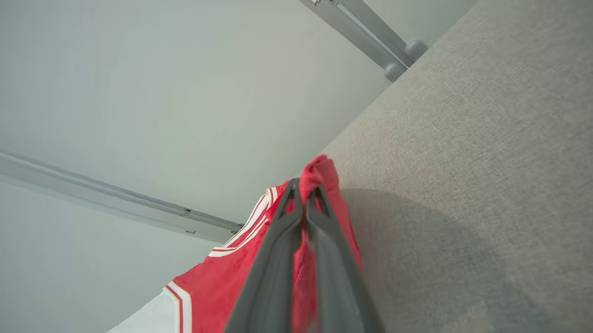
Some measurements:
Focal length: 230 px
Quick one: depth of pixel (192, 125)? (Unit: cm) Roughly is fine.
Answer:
It's 72 cm away.
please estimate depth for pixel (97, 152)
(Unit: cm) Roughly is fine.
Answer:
Approximately 80 cm.
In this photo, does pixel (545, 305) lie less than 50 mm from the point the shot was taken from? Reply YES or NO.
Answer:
NO.
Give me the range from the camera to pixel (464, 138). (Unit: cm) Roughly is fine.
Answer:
Estimated at 19 cm.
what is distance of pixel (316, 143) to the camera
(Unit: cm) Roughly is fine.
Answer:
About 76 cm from the camera.
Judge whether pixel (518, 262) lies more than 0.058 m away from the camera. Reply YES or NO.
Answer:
YES.
